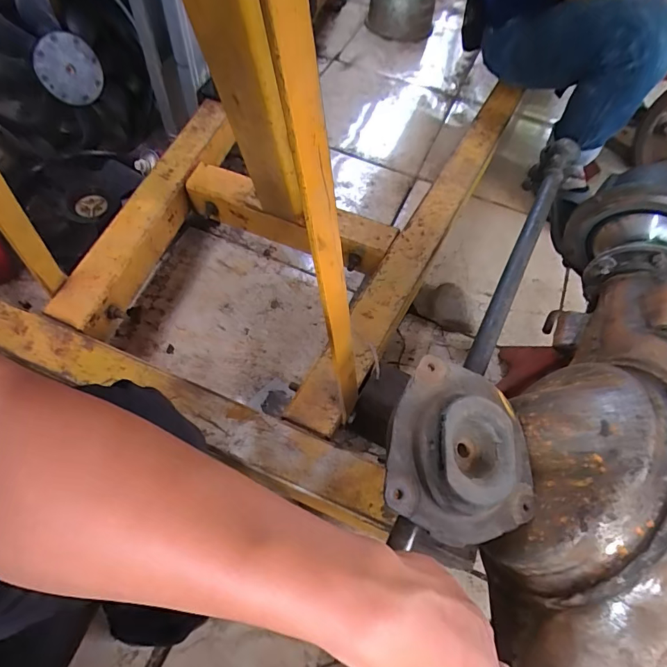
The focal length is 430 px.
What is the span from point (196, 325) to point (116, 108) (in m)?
0.532

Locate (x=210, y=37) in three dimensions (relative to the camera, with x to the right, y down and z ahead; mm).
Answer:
(-109, -263, 382)

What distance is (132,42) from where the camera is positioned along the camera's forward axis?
82.5 cm

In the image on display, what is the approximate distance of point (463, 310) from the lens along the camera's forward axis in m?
0.805

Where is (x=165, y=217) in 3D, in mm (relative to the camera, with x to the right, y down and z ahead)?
(-281, -195, 717)

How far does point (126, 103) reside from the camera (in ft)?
3.041

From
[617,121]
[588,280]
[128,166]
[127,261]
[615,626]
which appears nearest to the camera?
[615,626]

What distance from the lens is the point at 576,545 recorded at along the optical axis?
1.035ft

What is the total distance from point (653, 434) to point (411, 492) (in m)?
0.185

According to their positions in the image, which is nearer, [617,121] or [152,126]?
[617,121]

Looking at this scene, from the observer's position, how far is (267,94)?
0.448m

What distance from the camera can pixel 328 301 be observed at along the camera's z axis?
0.377 m

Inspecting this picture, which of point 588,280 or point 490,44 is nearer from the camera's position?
point 588,280

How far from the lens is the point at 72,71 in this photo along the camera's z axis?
30.84 inches

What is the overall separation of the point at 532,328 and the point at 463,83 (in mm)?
649

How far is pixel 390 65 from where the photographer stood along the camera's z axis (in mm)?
1062

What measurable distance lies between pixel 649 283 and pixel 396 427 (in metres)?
0.358

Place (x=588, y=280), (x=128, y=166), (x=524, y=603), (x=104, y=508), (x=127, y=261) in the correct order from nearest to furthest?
(x=104, y=508) < (x=524, y=603) < (x=588, y=280) < (x=127, y=261) < (x=128, y=166)

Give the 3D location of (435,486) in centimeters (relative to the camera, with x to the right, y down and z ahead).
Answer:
(7.6, 11.3, 31.6)

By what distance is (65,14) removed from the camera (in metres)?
0.812

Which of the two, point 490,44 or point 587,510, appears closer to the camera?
point 587,510

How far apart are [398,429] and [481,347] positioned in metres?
0.154

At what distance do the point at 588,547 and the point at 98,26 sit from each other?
106.1 centimetres
